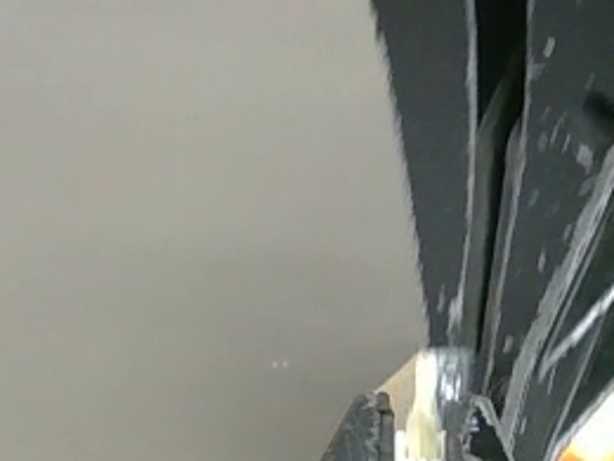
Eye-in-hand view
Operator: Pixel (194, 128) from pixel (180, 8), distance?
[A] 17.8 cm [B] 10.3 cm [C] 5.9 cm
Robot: [B] 10.3 cm
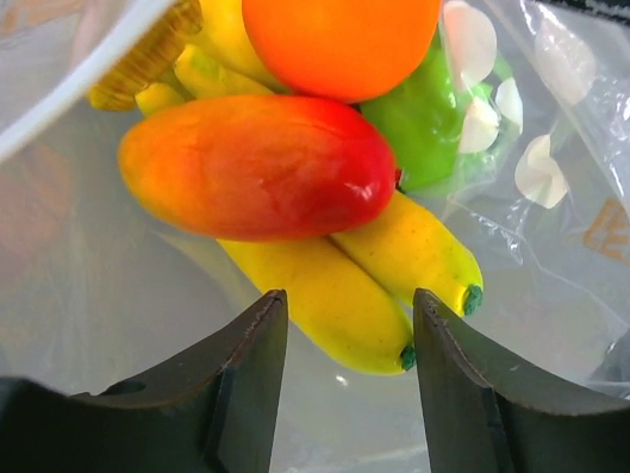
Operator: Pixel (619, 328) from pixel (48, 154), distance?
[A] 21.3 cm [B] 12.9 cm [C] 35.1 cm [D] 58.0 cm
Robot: [C] 35.1 cm
